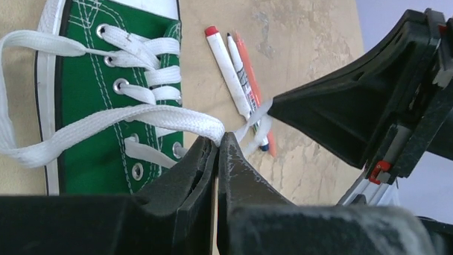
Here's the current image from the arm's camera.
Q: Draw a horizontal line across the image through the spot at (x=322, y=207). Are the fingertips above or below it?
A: The fingertips appear above the spot at (x=322, y=207) in the image.
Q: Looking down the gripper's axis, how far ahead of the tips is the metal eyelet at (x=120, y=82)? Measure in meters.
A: Still 0.045 m.
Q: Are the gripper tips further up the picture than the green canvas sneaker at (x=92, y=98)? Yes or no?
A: No.
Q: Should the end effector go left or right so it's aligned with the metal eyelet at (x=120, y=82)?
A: Left, I think.
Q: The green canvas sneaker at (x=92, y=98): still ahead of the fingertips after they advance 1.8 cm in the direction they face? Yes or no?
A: Yes.
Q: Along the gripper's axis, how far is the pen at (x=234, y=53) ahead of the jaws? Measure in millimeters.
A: Looks like 161 mm.
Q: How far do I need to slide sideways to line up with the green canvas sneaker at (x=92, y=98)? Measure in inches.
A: That's 2.9 in to the left.
